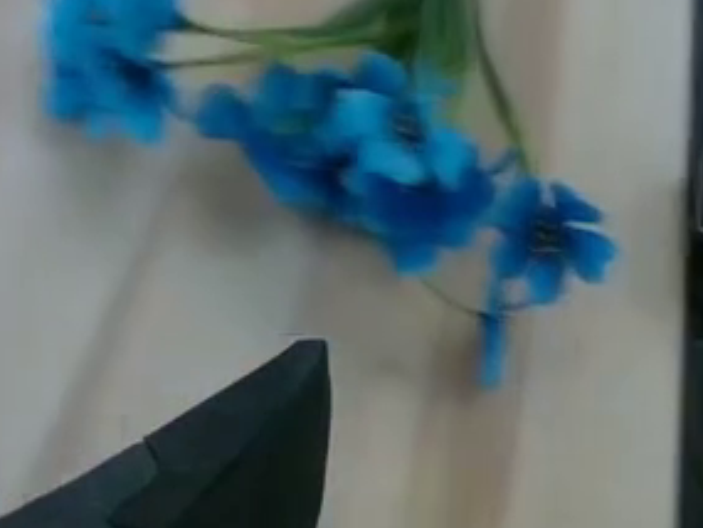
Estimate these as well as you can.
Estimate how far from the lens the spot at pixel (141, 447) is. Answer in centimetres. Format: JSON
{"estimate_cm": 7.8}

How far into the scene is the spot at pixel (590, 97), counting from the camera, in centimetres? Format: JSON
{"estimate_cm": 31.6}

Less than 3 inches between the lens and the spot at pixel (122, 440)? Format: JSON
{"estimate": false}

